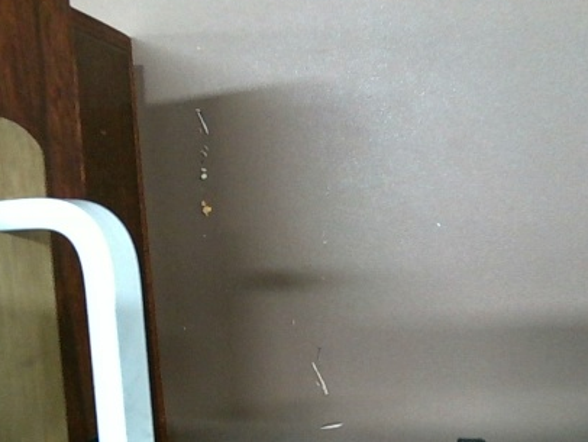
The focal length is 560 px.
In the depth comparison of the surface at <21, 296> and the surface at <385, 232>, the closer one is the surface at <21, 296>.
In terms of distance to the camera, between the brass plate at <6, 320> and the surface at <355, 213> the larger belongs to the surface at <355, 213>.
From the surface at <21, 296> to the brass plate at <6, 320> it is 0.3 inches.
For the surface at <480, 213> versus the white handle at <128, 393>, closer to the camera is the white handle at <128, 393>.
